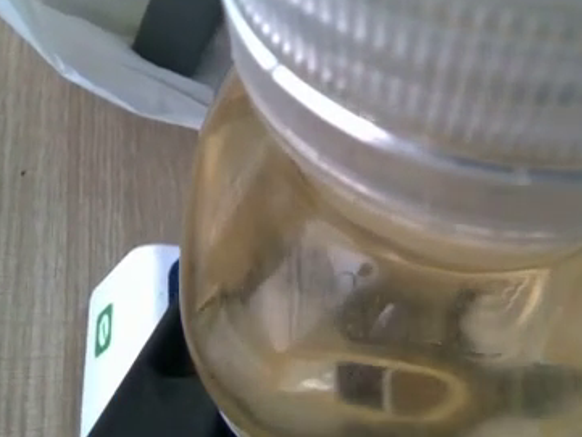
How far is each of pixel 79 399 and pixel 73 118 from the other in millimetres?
137

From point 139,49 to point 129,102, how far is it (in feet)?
0.24

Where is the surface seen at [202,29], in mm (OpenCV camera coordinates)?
(-46, -101, 294)

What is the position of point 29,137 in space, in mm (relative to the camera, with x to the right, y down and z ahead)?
(-117, -36, 255)

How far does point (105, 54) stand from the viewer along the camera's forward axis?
0.25m

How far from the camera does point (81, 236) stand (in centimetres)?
24.3

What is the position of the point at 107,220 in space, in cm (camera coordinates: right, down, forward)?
(-8.3, 0.1, 25.4)

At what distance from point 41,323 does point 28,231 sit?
41 millimetres

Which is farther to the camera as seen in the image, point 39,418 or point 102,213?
point 102,213

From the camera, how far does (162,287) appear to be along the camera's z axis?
0.19 metres

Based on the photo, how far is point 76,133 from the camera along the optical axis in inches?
10.63

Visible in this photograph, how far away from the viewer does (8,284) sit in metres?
0.22

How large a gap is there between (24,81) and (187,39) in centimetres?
8.3

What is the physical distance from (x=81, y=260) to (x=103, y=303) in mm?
42

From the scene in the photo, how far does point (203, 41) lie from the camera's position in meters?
0.30

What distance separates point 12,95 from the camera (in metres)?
0.26

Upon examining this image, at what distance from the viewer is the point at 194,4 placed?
0.29 m

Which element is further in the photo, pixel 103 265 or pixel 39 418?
pixel 103 265

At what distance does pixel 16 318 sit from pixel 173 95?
116 millimetres

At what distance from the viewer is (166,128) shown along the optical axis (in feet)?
0.99
